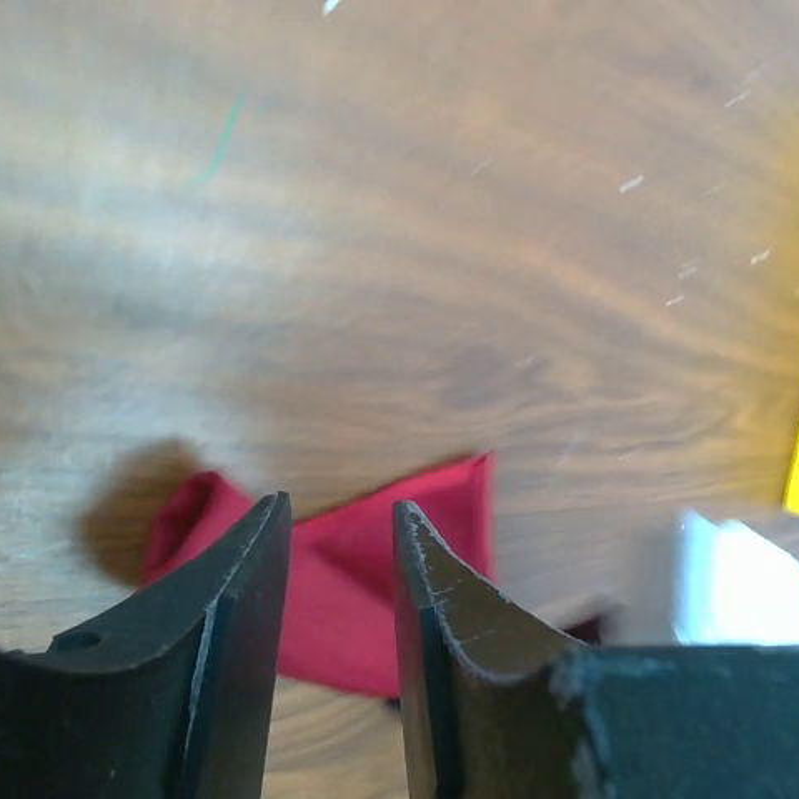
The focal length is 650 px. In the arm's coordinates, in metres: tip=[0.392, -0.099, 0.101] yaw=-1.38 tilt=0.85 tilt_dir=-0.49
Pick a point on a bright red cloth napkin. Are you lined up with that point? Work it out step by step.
Bright red cloth napkin: at (337, 641)
Going straight down, the gripper lands at: (193, 430)
Error right in the image: about 0.059 m
Error up in the image: about -0.103 m
Image right, in the arm's axes = (cos(yaw), sin(yaw)) = (cos(-1.38), sin(-1.38)) = (0.190, -0.982)
Image up, in the arm's axes = (-sin(yaw), cos(yaw)) = (0.982, 0.190)
Move = error right * image right + error up * image up = 0.059 * (0.190, -0.982) + (-0.103) * (0.982, 0.190) = (-0.090, -0.078) m
Target = tip + move = (0.392, -0.099) + (-0.090, -0.078) = (0.302, -0.177) m
Distance to move = sqrt((-0.090)^2 + (-0.078)^2) = 0.119 m
Lined up (within 0.02 m)? 0.119 >= 0.02, so no
